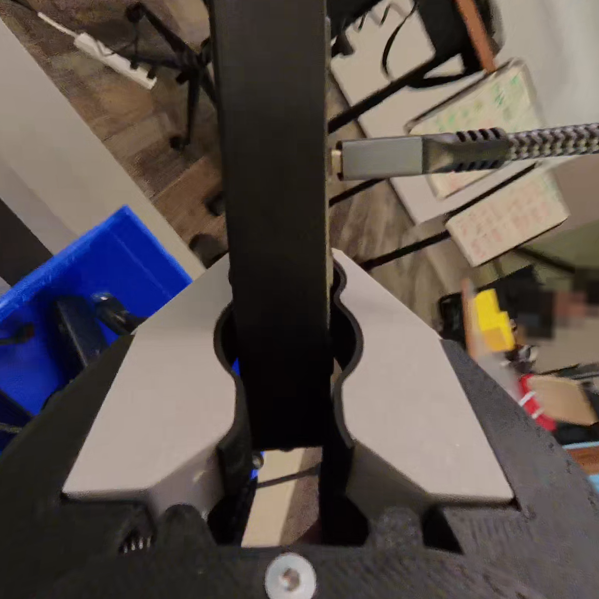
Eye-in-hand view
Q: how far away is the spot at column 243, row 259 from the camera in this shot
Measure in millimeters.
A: 86 mm.
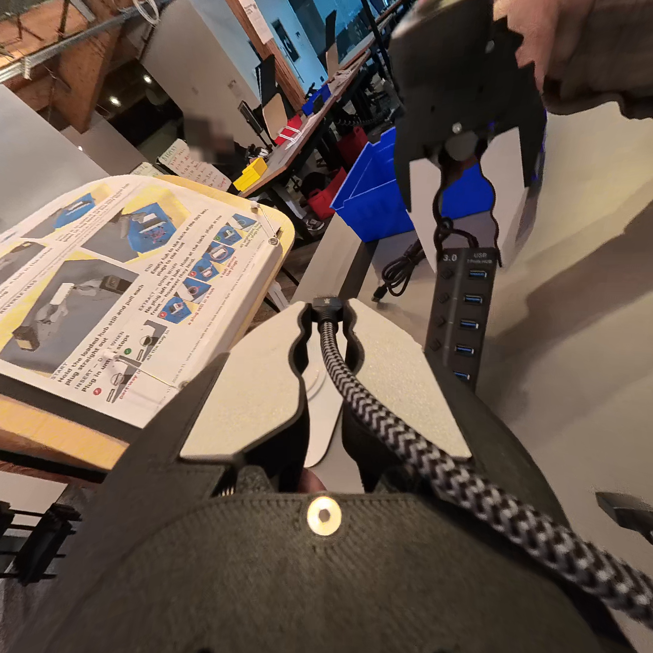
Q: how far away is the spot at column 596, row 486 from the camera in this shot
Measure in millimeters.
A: 187 mm.
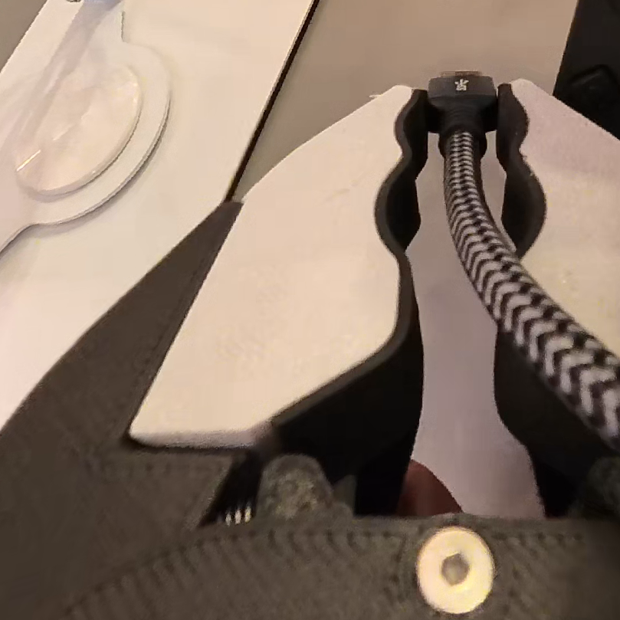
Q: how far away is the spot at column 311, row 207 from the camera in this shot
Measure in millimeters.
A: 94 mm.
